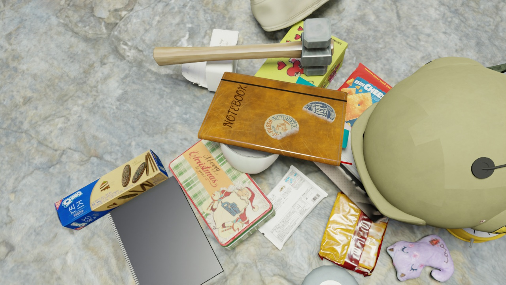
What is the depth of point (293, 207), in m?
0.657
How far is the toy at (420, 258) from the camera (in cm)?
60.8
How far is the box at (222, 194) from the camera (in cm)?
67.0
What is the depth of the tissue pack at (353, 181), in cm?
64.2
